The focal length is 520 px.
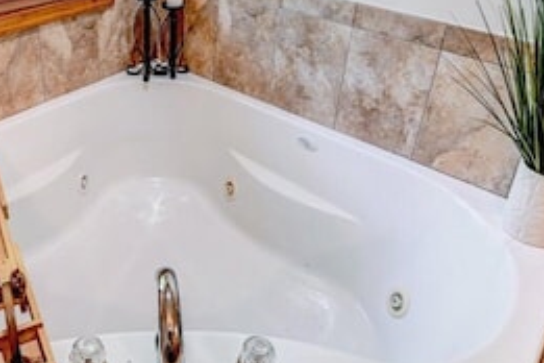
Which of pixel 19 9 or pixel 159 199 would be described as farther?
pixel 159 199

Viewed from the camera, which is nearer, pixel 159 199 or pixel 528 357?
pixel 528 357

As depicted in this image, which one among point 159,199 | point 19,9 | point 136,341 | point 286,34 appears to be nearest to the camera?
point 136,341

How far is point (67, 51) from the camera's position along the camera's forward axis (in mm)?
1666

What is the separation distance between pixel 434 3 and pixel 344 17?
0.80 ft

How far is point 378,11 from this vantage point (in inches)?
59.8

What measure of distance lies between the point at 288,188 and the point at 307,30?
538 mm

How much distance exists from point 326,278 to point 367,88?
630 millimetres

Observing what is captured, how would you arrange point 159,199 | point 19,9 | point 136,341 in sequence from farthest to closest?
point 159,199 → point 19,9 → point 136,341

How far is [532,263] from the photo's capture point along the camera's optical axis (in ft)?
4.65

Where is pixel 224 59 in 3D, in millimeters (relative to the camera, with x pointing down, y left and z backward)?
(-452, 182, -1897)

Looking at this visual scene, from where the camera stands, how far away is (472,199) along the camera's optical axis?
1.59 metres

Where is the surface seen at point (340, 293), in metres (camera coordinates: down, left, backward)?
(0.33, -0.19, -1.83)

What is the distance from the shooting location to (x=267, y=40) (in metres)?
1.76

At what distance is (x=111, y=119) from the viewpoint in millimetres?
1878

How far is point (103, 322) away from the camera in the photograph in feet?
5.35

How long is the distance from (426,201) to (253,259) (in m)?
0.61

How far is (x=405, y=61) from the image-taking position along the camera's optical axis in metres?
1.54

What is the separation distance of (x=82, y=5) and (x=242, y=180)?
841 millimetres

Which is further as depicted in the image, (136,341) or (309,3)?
(309,3)

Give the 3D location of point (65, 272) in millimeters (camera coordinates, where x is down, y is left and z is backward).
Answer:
(300, 694, -1721)

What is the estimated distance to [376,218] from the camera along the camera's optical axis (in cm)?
174

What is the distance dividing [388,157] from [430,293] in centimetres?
38
